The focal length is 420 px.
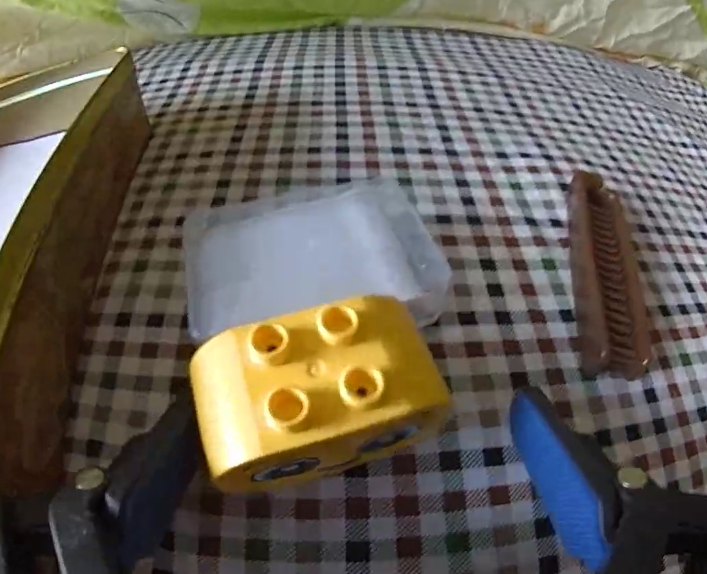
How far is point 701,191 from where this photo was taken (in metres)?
0.202

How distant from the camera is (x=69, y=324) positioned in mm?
121

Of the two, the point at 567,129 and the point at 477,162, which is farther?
the point at 567,129

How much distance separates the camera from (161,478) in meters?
0.074

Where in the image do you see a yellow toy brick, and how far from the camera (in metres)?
[314, 393], 0.083 metres

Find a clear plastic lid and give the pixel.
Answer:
[314,250]

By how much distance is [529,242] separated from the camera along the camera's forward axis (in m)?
0.165

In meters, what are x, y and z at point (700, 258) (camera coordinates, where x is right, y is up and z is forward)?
(0.184, 0.014, 0.165)

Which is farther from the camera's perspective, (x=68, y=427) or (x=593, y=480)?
(x=68, y=427)

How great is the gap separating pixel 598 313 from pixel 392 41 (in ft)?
0.886

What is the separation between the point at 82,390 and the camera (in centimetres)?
11.8

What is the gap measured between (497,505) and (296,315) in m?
0.079

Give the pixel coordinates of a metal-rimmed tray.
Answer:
[26,250]

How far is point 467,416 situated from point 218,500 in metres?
0.078

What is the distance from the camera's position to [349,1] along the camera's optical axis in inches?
10.63

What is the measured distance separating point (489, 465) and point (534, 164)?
6.05 inches

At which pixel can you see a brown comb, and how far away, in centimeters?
(609,277), 13.6 centimeters

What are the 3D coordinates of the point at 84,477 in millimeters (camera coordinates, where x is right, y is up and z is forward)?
(-54, -39, 65)

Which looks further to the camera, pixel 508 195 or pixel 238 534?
pixel 508 195

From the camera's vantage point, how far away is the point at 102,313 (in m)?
0.137

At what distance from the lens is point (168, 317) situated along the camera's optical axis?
138 millimetres
